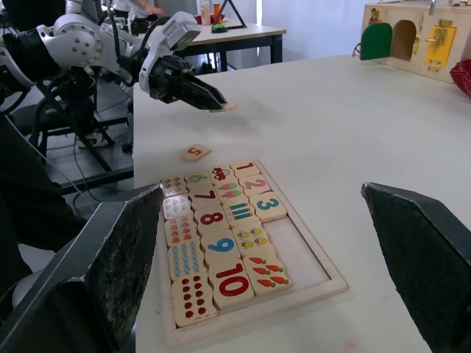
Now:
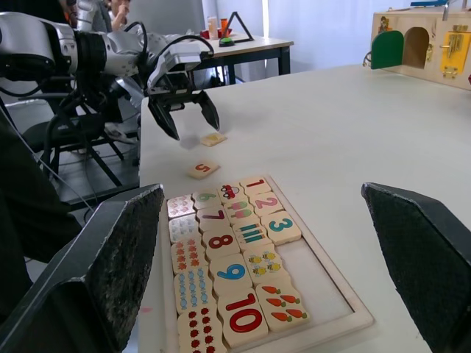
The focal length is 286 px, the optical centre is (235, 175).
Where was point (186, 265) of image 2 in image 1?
[179, 239]
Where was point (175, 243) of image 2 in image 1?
[169, 220]
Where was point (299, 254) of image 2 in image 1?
[284, 229]
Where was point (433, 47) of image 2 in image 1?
[419, 40]
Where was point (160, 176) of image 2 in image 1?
[154, 161]
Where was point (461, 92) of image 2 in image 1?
[444, 85]
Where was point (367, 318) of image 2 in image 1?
[342, 284]
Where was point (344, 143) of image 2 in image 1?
[330, 130]
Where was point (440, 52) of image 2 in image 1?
[426, 46]
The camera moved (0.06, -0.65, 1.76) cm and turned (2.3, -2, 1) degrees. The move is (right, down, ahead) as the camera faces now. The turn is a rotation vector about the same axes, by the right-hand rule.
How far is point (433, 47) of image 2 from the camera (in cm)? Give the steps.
Same point in image 1: (419, 40)
Lens distortion: small
Corrected for the turn = (419, 40) rotated by (-2.3, 2, -1) degrees = (428, 48)
Parallax in x = 428 - 433 = -5 px, too small to triangulate
Estimated depth ≈ 56.0 cm
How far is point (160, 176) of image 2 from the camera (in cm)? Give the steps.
Same point in image 1: (154, 161)
Lens distortion: small
Corrected for the turn = (154, 161) rotated by (-2.3, 2, -1) degrees = (165, 174)
Parallax in x = 165 - 160 = 5 px, too small to triangulate
Estimated depth ≈ 37.9 cm
